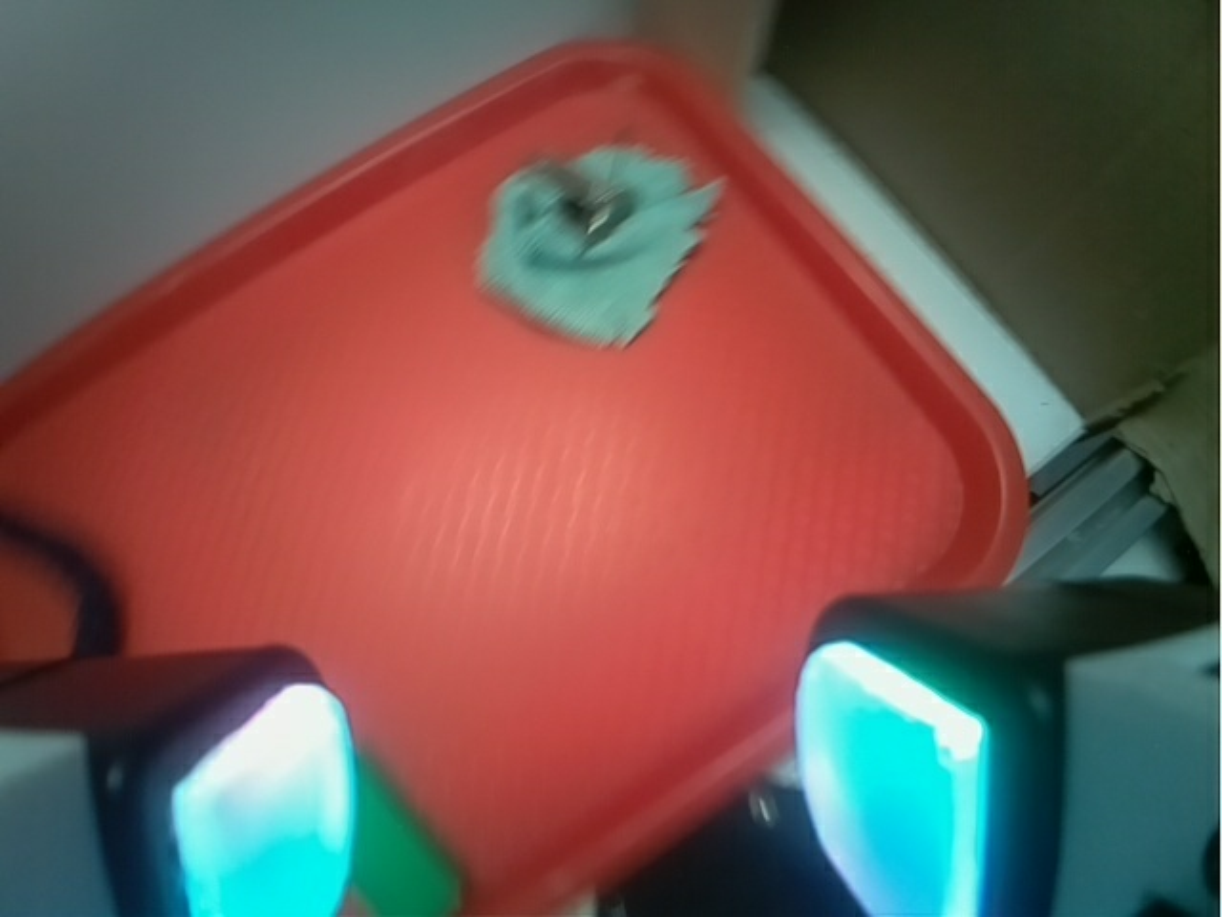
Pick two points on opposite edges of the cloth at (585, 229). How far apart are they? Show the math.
True size ~ 8.6 cm
Opposite edges: (500, 187), (674, 274)
Size in the image = sqrt((674 - 500)**2 + (274 - 187)**2) = 195 px
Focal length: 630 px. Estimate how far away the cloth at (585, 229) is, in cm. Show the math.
Depth = focal length * true size / size in the image = 630 * 8.6 / 195 = 27.8 cm
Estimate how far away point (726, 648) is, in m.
0.23
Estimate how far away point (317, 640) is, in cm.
23.9
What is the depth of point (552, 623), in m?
0.24
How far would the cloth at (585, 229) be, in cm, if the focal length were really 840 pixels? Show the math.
Depth = focal length * true size / size in the image = 840 * 8.6 / 195 = 37.0 cm
